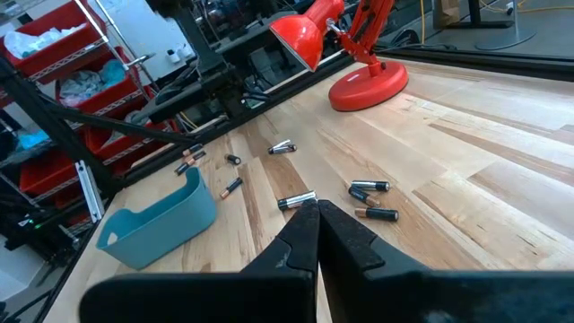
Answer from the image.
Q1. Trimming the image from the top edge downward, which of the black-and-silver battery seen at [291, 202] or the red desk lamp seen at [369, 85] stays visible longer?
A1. the black-and-silver battery

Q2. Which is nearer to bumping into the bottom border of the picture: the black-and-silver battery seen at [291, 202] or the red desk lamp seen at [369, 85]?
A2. the black-and-silver battery

